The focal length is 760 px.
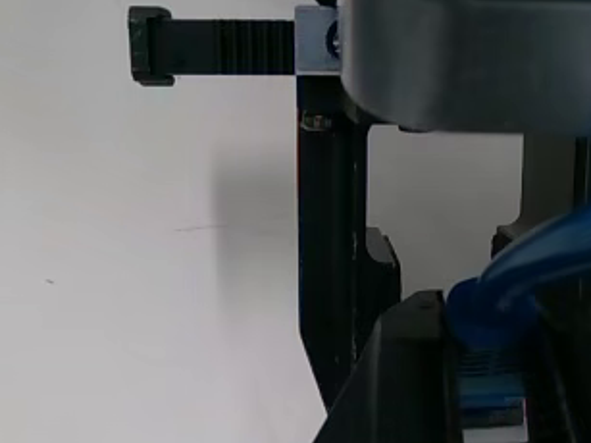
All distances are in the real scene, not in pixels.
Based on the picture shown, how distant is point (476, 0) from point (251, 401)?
0.110 meters

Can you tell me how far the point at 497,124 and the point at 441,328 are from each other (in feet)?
0.082

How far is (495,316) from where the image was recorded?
0.077 m

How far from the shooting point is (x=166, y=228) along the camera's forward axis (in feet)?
0.564

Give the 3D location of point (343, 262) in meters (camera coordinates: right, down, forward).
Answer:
(0.007, 0.006, 0.112)

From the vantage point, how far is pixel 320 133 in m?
0.108

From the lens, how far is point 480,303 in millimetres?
76

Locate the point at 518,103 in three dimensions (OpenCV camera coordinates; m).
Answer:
(0.019, -0.010, 0.062)

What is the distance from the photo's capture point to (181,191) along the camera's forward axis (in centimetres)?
17.6

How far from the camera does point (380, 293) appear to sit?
11.7 centimetres

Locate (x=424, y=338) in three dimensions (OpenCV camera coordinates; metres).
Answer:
(0.013, 0.012, 0.076)

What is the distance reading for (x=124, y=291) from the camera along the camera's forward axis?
16.4 centimetres

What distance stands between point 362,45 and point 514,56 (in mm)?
13

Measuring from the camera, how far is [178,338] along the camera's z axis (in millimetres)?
158

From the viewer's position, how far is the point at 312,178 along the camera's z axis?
11.0cm
